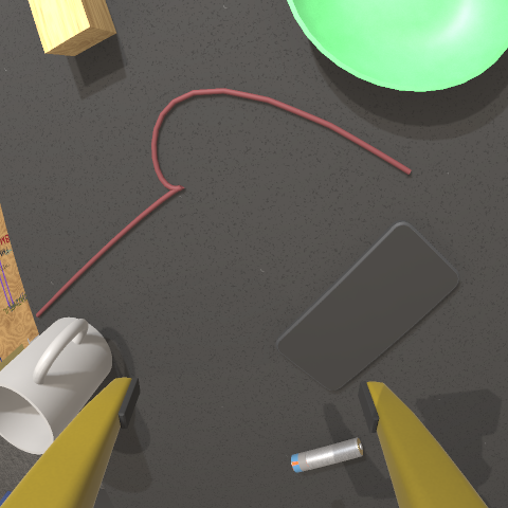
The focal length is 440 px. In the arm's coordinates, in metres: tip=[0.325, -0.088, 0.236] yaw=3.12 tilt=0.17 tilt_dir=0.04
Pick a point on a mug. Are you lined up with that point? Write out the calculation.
Mug: at (50, 389)
Spot straight below the gripper: (297, 219)
Gap right in the image ~ -0.170 m
Gap up in the image ~ -0.117 m
Image right, in the arm's axes = (cos(yaw), sin(yaw)) = (cos(3.12), sin(3.12)) = (-1.000, 0.022)
Image up, in the arm's axes = (-sin(yaw), cos(yaw)) = (-0.022, -1.000)
Move = gap right * image right + gap up * image up = -0.170 * (-1.000, 0.022) + (-0.117) * (-0.022, -1.000) = (0.173, 0.113) m
Target = tip + move = (0.325, -0.088) + (0.173, 0.113) = (0.498, 0.025) m
Distance to move = sqrt(0.173**2 + 0.113**2) = 0.207 m
Lined up (within 0.02 m)? 0.207 >= 0.02, so no
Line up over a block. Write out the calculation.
Block: at (71, 24)
Spot straight below the gripper: (297, 219)
Gap right in the image ~ -0.150 m
Gap up in the image ~ 0.140 m
Image right, in the arm's axes = (cos(yaw), sin(yaw)) = (cos(3.12), sin(3.12)) = (-1.000, 0.022)
Image up, in the arm's axes = (-sin(yaw), cos(yaw)) = (-0.022, -1.000)
Move = gap right * image right + gap up * image up = -0.150 * (-1.000, 0.022) + 0.140 * (-0.022, -1.000) = (0.147, -0.143) m
Target = tip + move = (0.325, -0.088) + (0.147, -0.143) = (0.472, -0.231) m
Distance to move = sqrt(0.147**2 + (-0.143)**2) = 0.205 m
Lined up to begin with (within 0.02 m)? 0.205 >= 0.02, so no
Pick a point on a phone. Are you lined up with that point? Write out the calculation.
Phone: at (368, 307)
Spot straight below the gripper: (297, 219)
Gap right in the image ~ 0.057 m
Gap up in the image ~ -0.062 m
Image right, in the arm's axes = (cos(yaw), sin(yaw)) = (cos(3.12), sin(3.12)) = (-1.000, 0.022)
Image up, in the arm's axes = (-sin(yaw), cos(yaw)) = (-0.022, -1.000)
Move = gap right * image right + gap up * image up = 0.057 * (-1.000, 0.022) + (-0.062) * (-0.022, -1.000) = (-0.056, 0.063) m
Target = tip + move = (0.325, -0.088) + (-0.056, 0.063) = (0.269, -0.025) m
Distance to move = sqrt((-0.056)**2 + 0.063**2) = 0.084 m
Lined up (within 0.02 m)? 0.084 >= 0.02, so no
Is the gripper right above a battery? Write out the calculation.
Battery: at (327, 455)
Spot straight below the gripper: (297, 219)
Gap right in the image ~ 0.042 m
Gap up in the image ~ -0.211 m
Image right, in the arm's axes = (cos(yaw), sin(yaw)) = (cos(3.12), sin(3.12)) = (-1.000, 0.022)
Image up, in the arm's axes = (-sin(yaw), cos(yaw)) = (-0.022, -1.000)
Move = gap right * image right + gap up * image up = 0.042 * (-1.000, 0.022) + (-0.211) * (-0.022, -1.000) = (-0.037, 0.212) m
Target = tip + move = (0.325, -0.088) + (-0.037, 0.212) = (0.288, 0.124) m
Distance to move = sqrt((-0.037)**2 + 0.212**2) = 0.215 m
Lined up (within 0.02 m)? 0.215 >= 0.02, so no
